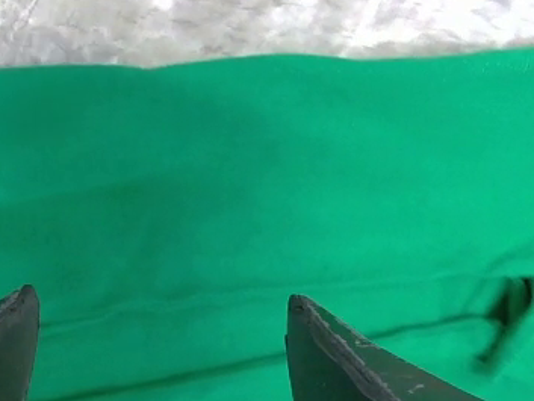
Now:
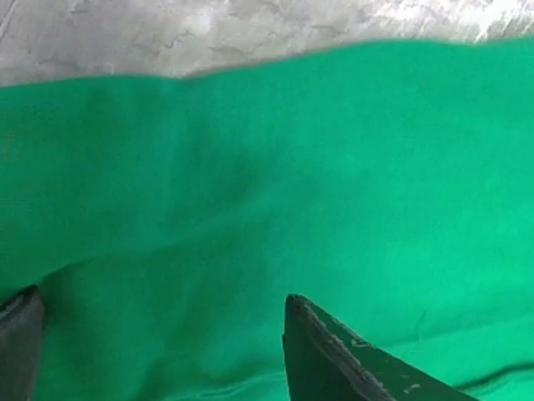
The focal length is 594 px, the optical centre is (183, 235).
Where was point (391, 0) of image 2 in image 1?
out of view
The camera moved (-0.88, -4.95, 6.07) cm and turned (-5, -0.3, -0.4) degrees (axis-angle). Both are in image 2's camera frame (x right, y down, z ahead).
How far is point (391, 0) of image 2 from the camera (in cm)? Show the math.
In image 1: out of view, so can't triangulate
Estimated depth ≈ 15.3 cm
